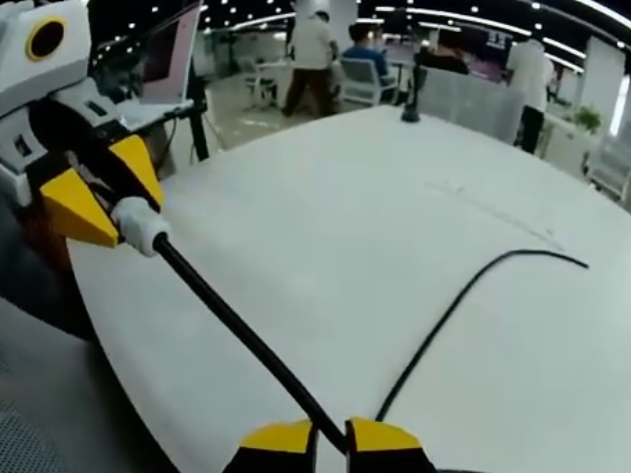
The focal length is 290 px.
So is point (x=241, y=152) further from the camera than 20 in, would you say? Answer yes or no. yes
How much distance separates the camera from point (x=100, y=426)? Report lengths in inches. 7
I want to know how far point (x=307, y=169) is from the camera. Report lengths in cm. 58
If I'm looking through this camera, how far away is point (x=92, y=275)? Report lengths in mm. 338
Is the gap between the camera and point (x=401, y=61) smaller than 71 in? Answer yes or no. no
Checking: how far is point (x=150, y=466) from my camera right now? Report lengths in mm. 162
